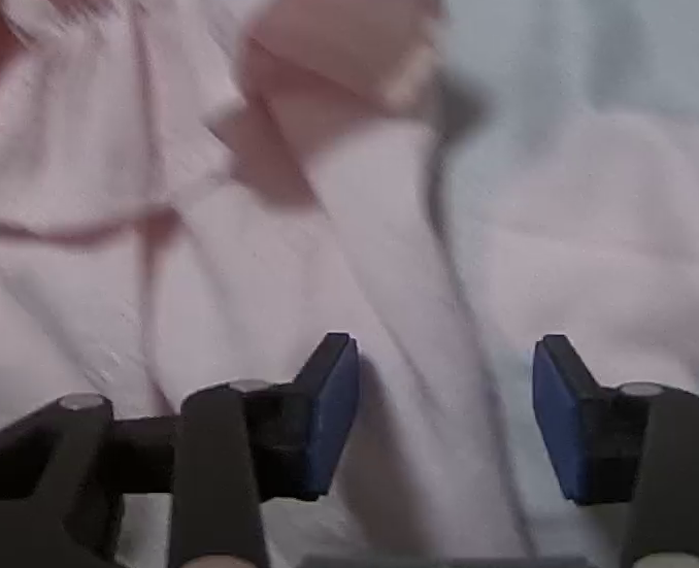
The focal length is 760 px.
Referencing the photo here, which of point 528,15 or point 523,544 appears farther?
point 528,15

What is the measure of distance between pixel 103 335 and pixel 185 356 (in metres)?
0.025

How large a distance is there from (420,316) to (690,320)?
5.7 cm

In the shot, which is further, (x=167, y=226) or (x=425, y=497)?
(x=167, y=226)

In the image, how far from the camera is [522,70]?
0.182 metres

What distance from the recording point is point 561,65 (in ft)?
0.586

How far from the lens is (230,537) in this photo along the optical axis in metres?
0.068

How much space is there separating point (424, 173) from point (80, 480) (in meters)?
0.113

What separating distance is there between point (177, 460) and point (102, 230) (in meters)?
0.123

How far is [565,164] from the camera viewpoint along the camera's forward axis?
0.171 metres

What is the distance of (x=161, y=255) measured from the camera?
0.611 feet

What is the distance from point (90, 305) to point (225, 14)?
82 mm

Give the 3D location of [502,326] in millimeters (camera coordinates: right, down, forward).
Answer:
(33, 9, 164)

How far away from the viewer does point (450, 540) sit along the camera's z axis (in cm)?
15.3

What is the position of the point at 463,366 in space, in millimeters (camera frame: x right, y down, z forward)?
(23, 17, 159)

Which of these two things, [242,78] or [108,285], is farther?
[108,285]

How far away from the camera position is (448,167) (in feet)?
0.589

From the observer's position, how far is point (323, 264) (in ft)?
0.563

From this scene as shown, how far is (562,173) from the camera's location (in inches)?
6.70

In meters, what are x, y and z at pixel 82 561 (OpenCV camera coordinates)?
(-0.024, 0.025, 0.063)
